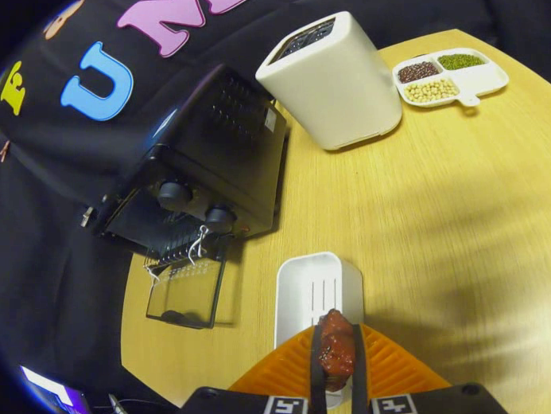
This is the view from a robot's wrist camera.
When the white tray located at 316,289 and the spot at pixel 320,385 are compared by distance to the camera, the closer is the spot at pixel 320,385.
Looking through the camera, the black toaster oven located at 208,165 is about 269 millimeters away.
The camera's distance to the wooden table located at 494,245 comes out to 147 millimeters.
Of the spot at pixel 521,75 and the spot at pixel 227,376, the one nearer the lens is the spot at pixel 521,75.
